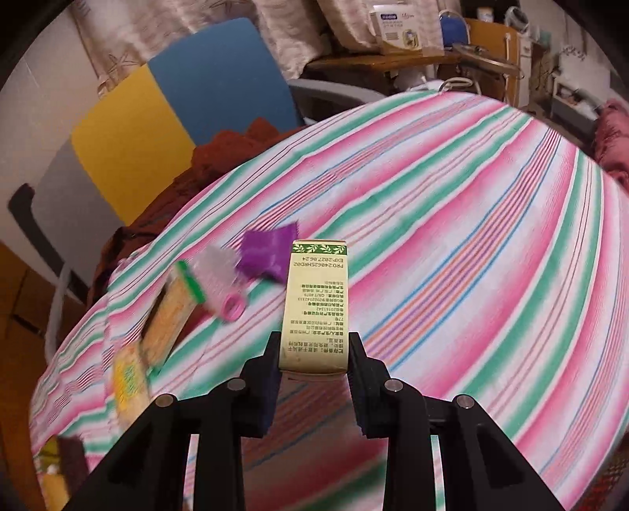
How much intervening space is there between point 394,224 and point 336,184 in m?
0.09

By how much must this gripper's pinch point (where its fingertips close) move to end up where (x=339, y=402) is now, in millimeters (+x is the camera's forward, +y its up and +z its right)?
(14, -47, 16)

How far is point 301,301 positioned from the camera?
0.11 metres

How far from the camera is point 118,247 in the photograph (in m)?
0.46

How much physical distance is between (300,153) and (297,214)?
4.16 inches

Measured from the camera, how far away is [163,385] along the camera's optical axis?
0.601ft

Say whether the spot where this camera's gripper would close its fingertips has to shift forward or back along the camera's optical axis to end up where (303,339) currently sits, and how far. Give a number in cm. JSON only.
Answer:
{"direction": "back", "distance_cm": 2.5}

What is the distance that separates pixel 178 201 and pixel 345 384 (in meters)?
0.60

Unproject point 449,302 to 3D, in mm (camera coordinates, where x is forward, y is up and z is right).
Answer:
(157, -19, 100)

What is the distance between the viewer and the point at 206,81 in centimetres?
51.5

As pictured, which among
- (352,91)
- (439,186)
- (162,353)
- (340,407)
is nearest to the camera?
(340,407)

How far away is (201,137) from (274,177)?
1.817 feet

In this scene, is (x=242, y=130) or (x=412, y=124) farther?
(x=242, y=130)

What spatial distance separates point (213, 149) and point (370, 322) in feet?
1.14

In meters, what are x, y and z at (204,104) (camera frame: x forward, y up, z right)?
(0.560, 0.534, -0.338)

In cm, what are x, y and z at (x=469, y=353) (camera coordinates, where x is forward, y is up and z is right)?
(13.2, -5.3, 10.6)

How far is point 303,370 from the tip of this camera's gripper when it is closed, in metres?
0.03

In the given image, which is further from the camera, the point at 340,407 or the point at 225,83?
the point at 225,83

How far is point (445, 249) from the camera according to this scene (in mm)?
179

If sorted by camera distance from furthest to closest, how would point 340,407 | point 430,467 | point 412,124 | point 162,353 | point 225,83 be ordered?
point 225,83 → point 412,124 → point 162,353 → point 340,407 → point 430,467

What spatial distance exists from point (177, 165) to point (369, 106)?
0.63 meters

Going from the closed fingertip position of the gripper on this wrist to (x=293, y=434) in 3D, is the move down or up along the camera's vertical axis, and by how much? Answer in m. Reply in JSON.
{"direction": "down", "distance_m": 0.071}

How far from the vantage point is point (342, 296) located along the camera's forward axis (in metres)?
0.12

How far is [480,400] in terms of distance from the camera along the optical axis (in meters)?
0.11

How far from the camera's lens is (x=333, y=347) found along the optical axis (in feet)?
0.34

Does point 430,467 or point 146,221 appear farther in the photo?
point 146,221

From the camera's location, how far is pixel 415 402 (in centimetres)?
6.7
